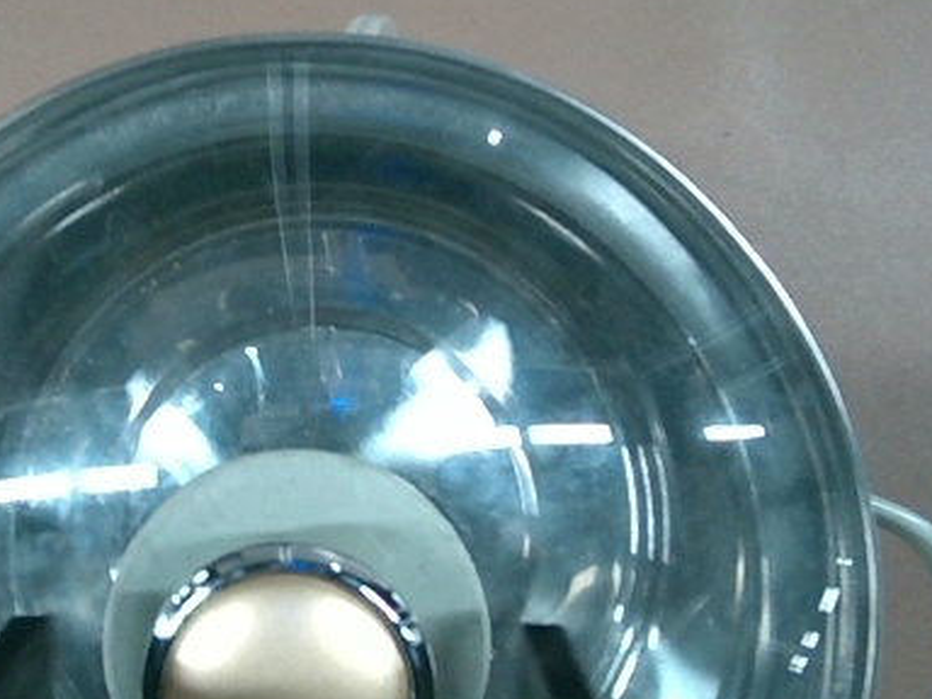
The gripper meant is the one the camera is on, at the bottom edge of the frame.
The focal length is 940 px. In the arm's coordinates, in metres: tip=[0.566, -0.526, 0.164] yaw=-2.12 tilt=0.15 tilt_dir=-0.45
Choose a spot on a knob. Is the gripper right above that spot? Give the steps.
Knob: at (287, 683)
Where the gripper would land: (285, 686)
Offset right in the picture ≈ 0.003 m
Offset up in the picture ≈ 0.008 m
Picture right, in the arm's axes = (cos(yaw), sin(yaw)) = (cos(-2.12), sin(-2.12)) = (-0.522, -0.853)
Picture up, in the arm's axes = (-sin(yaw), cos(yaw)) = (0.853, -0.522)
Move = offset right × picture right + offset up × picture up = 0.003 × (-0.522, -0.853) + 0.008 × (0.853, -0.522) = (0.005, -0.007) m
Goal = tip + move = (0.566, -0.526) + (0.005, -0.007) = (0.571, -0.533) m
Length of the move = √(0.005² + (-0.007)²) = 0.009 m
Lined up (within 0.02 m)? 0.009 < 0.02, so yes
